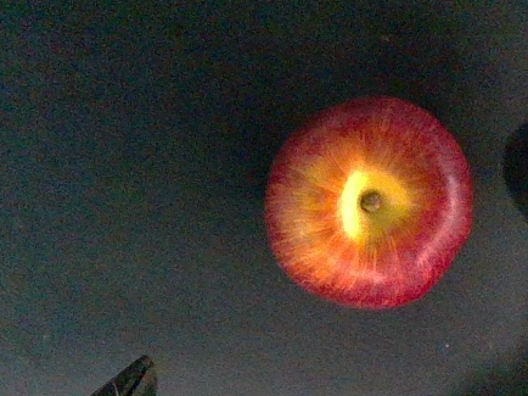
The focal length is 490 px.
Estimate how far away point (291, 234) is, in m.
0.167
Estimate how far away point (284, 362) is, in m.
0.231
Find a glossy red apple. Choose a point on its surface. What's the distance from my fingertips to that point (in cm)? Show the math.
Where the fingertips would meet: pixel (353, 378), depth ≈ 10.0 cm
Glossy red apple: pixel (368, 213), depth ≈ 16.9 cm
Forward = object depth - fingertip depth = 16.9 - 10.0 = 6.9 cm
Right of the fingertips ≈ 1.0 cm
Down from the fingertips ≈ -4.2 cm
Total distance = √(forward² + right² + down²) = √(6.9² + 1.0² + (-4.2)²) = 8.1 cm
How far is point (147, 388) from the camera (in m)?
0.095
